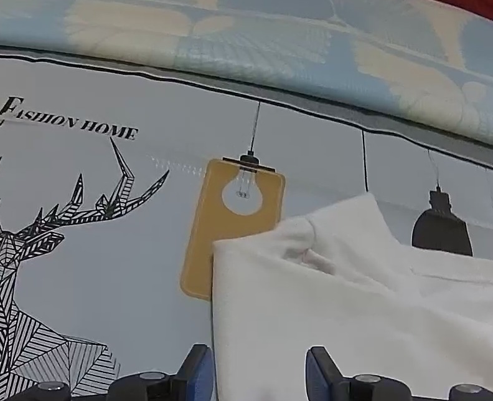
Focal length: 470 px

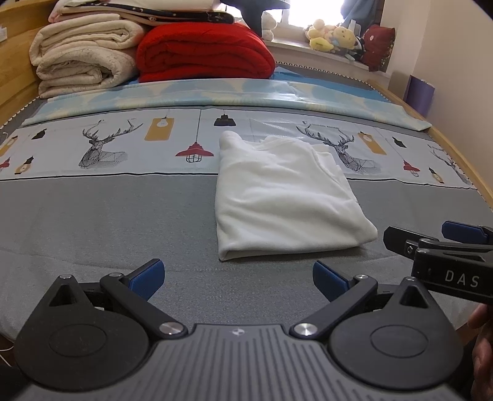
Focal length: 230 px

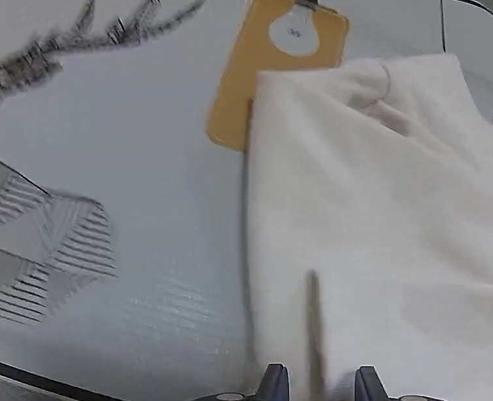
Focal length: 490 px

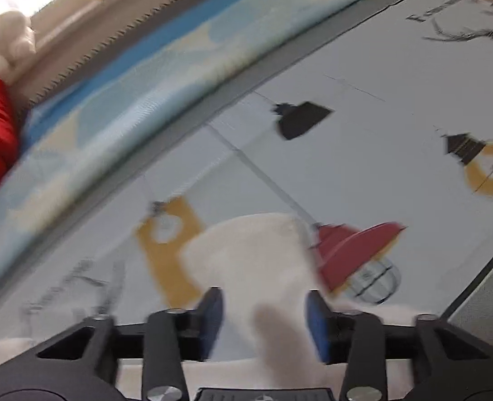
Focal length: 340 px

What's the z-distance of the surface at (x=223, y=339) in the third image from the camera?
19.5cm
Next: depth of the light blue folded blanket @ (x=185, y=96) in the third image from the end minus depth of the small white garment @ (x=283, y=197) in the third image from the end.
35.0cm
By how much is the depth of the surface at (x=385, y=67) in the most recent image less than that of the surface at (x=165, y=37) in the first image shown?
9.8cm
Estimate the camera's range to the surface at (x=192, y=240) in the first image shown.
31.3cm
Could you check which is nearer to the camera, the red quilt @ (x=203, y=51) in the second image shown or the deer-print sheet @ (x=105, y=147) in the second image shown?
the deer-print sheet
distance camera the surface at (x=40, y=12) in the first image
42.2cm
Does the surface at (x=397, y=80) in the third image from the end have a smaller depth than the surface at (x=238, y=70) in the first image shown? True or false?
false
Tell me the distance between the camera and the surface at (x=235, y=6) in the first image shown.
47.7cm
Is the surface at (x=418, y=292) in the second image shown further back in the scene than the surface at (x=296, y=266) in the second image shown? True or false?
false
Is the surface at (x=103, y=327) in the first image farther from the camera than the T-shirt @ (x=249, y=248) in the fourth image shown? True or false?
true
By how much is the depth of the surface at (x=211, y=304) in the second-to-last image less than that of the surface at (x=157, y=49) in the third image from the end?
49.2cm
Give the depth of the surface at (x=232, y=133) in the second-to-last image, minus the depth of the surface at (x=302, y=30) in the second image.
-139.8cm
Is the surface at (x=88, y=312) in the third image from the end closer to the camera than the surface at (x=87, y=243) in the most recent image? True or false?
true
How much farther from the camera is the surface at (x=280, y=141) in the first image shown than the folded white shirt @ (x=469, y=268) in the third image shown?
17.6cm
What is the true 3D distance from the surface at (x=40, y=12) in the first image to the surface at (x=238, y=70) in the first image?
22.0cm
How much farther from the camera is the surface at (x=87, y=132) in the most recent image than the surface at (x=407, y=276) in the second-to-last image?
31.1cm
